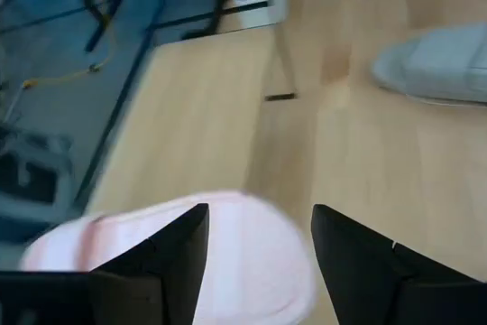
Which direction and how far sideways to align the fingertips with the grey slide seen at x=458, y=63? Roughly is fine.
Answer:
Best guess: 272 millimeters to the right.
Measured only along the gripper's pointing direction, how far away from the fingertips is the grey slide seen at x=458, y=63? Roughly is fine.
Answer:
293 millimeters along the approach axis.
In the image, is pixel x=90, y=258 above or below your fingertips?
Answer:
In the image, pixel x=90, y=258 is below the fingertips.
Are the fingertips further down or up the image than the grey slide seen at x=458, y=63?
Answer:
In the image, the fingertips appear further down.
